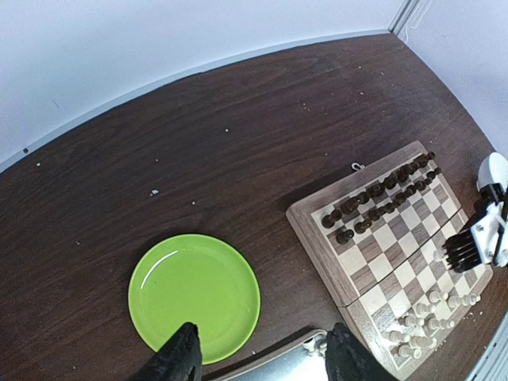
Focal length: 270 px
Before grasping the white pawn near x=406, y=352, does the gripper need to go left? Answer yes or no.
no
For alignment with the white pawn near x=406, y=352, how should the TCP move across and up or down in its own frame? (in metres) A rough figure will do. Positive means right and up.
(0.19, -0.21)
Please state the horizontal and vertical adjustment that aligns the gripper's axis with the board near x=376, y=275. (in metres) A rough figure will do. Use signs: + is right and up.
(0.14, -0.13)
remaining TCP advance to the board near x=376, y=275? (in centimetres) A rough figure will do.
18
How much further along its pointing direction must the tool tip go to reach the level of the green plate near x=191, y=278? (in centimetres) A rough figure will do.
17
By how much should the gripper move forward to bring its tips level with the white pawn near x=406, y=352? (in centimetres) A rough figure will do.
11
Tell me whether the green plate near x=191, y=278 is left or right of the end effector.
left
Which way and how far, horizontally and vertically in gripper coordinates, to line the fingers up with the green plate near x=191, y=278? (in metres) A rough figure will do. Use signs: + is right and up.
(-0.08, -0.12)
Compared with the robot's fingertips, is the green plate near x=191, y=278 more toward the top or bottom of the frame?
top
